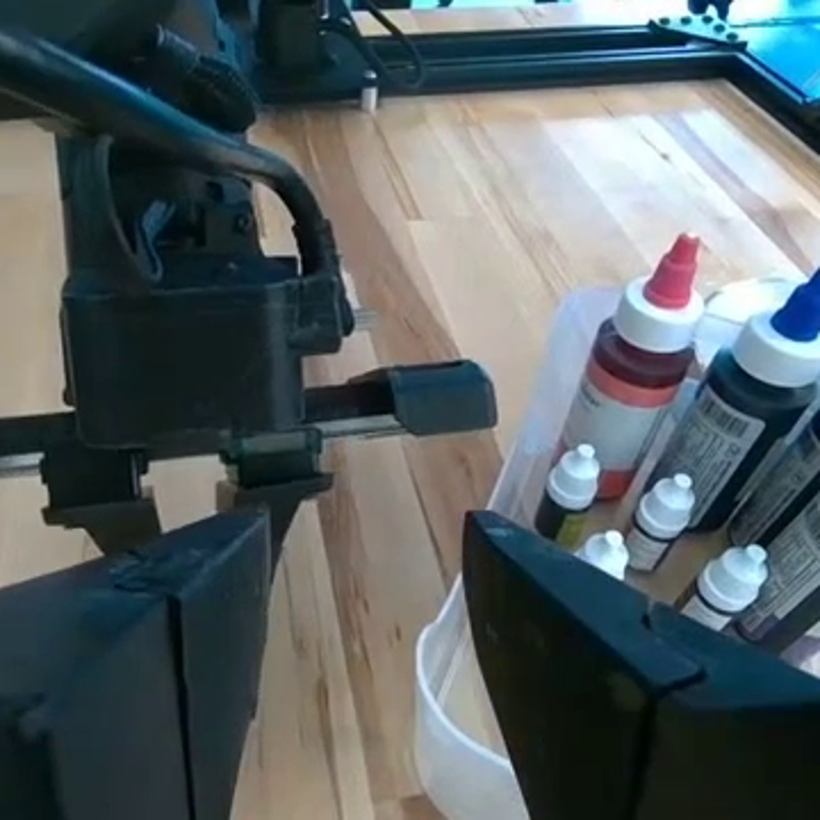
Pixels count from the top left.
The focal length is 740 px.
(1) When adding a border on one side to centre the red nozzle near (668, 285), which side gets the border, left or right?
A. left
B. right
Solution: B
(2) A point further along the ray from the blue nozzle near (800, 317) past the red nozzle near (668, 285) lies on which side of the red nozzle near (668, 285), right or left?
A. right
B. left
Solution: B
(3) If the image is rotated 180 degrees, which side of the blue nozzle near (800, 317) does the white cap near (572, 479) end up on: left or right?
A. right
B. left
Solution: A
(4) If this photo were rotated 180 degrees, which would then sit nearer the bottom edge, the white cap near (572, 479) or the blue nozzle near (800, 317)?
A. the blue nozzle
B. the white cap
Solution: A
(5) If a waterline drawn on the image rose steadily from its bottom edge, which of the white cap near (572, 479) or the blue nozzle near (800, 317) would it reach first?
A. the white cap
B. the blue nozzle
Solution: A
